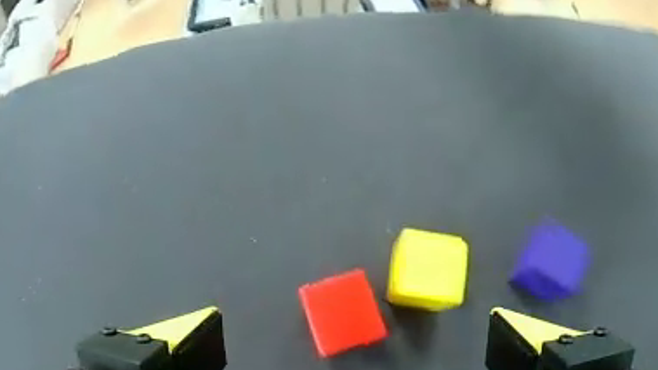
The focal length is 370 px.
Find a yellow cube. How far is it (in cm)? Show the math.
Position in the image: (429, 266)
Endpoints: (391, 265), (465, 276)
Span in pixels = √((465 − 391)² + (276 − 265)²) = 75 px
True span ≈ 3.4 cm
Depth = focal length × true span / span in pixels = 370 × 3.4 / 75 = 16.8 cm
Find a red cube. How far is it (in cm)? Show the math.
Position in the image: (341, 303)
Endpoints: (309, 323), (375, 302)
Span in pixels = √((375 − 309)² + (323 − 302)²) = 69 px
True span ≈ 2.9 cm
Depth = focal length × true span / span in pixels = 370 × 2.9 / 69 = 15.6 cm
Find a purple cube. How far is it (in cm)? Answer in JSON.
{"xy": [552, 263], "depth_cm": 16.6}
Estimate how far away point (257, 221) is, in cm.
19.4
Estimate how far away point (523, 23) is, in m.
0.300
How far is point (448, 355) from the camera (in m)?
0.171
